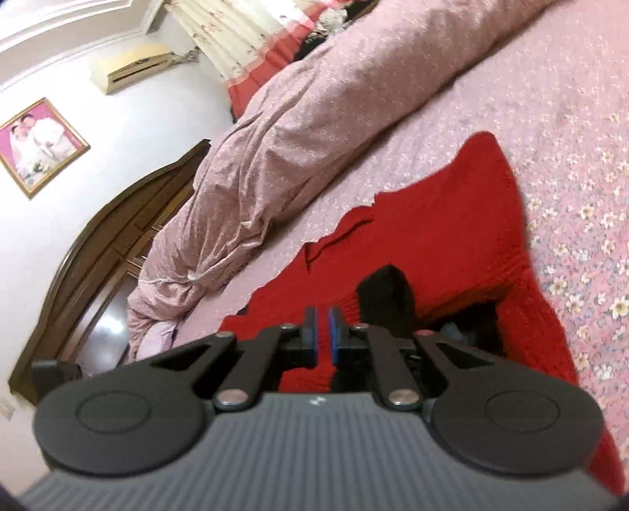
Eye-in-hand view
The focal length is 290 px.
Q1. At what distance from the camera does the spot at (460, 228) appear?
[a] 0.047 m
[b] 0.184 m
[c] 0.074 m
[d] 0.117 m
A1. [b]

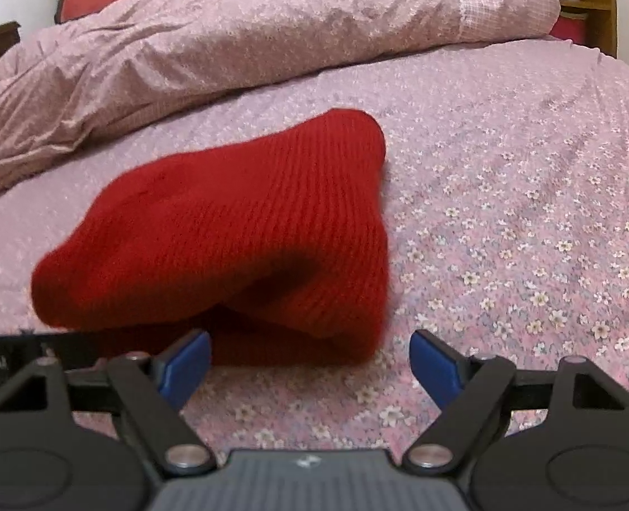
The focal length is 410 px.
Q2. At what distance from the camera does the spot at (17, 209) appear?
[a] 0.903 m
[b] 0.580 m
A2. [b]

